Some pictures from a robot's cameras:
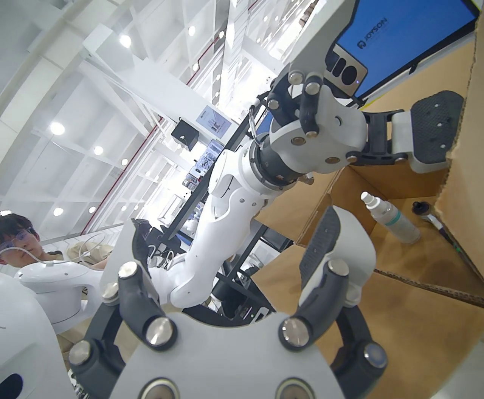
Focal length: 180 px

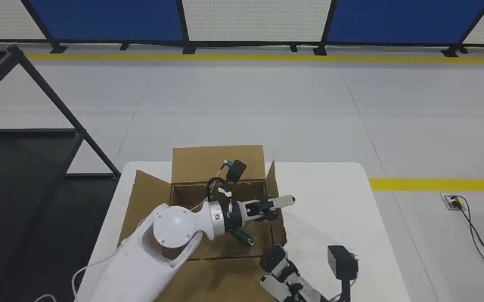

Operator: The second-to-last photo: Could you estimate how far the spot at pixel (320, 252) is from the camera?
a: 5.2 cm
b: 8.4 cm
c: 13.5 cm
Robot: b
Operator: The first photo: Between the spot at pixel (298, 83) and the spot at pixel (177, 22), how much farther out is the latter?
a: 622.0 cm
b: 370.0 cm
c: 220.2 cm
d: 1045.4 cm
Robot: b
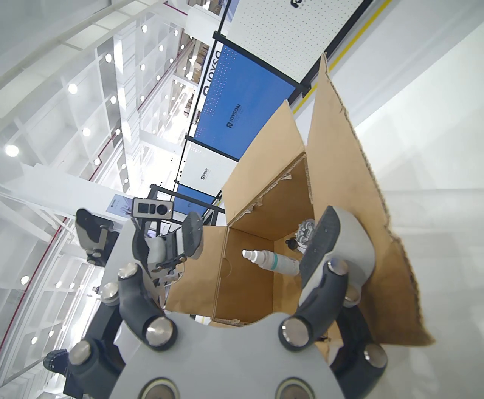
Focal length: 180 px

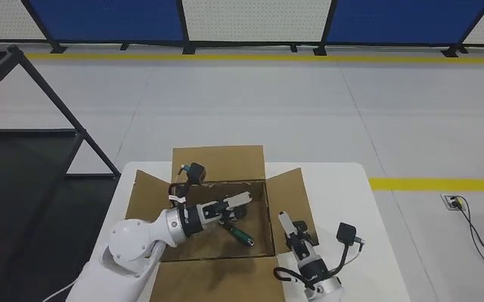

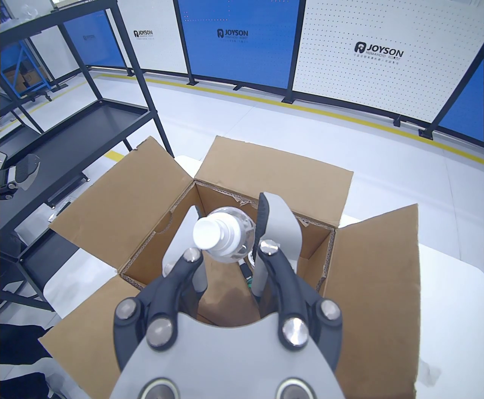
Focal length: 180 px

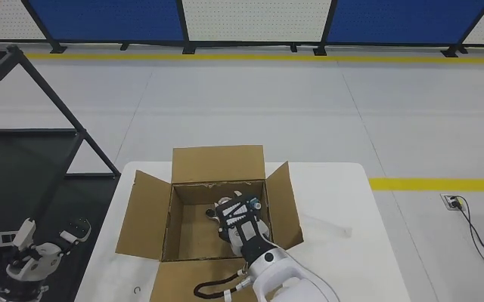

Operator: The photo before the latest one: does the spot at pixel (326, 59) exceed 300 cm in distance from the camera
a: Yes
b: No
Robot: b
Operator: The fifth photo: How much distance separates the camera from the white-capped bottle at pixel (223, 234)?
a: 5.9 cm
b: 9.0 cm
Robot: b
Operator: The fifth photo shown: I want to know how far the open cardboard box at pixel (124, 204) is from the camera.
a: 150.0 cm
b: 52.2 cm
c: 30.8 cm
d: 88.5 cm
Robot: c
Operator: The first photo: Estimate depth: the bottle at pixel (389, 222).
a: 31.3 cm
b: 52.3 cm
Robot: a
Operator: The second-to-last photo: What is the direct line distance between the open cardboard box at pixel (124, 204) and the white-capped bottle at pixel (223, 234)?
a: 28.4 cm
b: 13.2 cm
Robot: a
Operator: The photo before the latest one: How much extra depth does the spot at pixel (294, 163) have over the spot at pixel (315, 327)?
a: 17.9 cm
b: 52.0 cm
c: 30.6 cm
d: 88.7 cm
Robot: c
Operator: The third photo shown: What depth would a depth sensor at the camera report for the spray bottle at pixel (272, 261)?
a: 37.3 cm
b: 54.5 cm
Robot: a
